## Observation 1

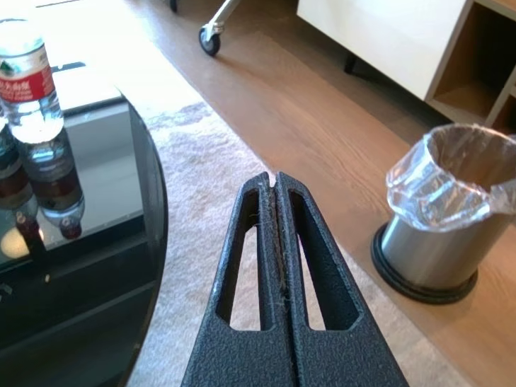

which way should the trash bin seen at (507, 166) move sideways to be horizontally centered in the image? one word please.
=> left
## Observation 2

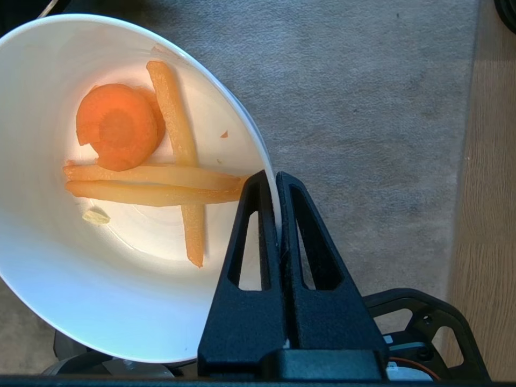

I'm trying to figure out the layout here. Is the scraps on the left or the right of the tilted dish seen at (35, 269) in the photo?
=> right
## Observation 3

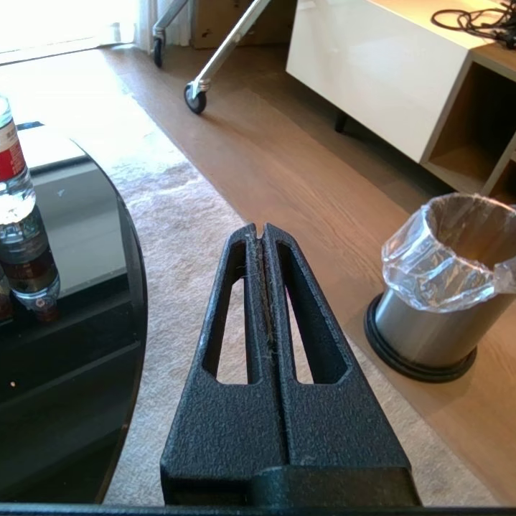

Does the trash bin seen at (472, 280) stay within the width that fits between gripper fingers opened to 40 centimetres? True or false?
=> True
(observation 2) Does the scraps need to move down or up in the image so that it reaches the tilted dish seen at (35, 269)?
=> down
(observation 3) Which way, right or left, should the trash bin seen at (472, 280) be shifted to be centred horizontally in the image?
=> left
